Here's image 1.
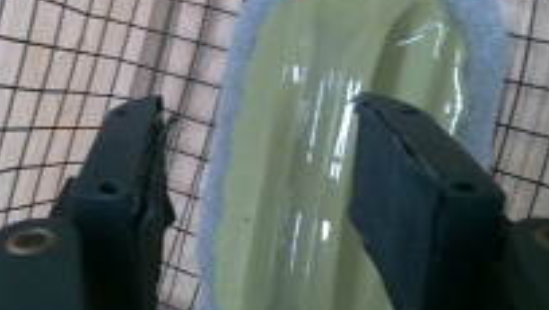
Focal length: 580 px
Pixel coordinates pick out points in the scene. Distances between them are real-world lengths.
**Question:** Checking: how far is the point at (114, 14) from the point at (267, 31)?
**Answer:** Measured in 3D, the distance from the point at (114, 14) to the point at (267, 31) is 7.3 centimeters.

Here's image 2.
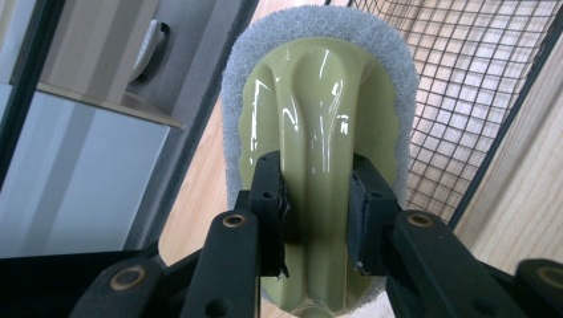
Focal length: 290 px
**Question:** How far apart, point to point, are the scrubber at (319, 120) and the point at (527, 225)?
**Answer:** From the scrubber at (319, 120) to the point at (527, 225) it is 22.8 centimeters.

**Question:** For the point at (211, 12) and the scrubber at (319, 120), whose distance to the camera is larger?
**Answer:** Given the point at (211, 12) and the scrubber at (319, 120), the farther one from the lens is the point at (211, 12).

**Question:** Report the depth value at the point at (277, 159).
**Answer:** The camera sees the point at (277, 159) at a depth of 9.3 centimeters.

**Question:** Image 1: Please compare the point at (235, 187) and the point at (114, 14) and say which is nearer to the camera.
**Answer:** Of the point at (235, 187) and the point at (114, 14), nearest the camera position is the point at (235, 187).

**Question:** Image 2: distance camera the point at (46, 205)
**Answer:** The distance from the camera to the point at (46, 205) is 109.7 centimeters.

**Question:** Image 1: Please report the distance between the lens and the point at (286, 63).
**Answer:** The point at (286, 63) appears at a camera distance of 15.5 centimeters.

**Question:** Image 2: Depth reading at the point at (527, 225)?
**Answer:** The estimated depth of the point at (527, 225) from the camera is 21.5 centimeters.

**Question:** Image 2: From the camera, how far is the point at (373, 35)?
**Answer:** The distance from the camera to the point at (373, 35) is 9.2 centimeters.

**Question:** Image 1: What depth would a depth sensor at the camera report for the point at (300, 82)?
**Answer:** Seen from the camera, the point at (300, 82) lies at a depth of 15.2 centimeters.

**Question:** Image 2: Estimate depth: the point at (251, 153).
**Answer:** Relative to the camera, the point at (251, 153) sits at a depth of 10.4 centimeters.

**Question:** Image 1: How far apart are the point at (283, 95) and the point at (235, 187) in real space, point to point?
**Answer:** Taking depth into account, the point at (283, 95) and the point at (235, 187) are 3.0 centimeters apart.

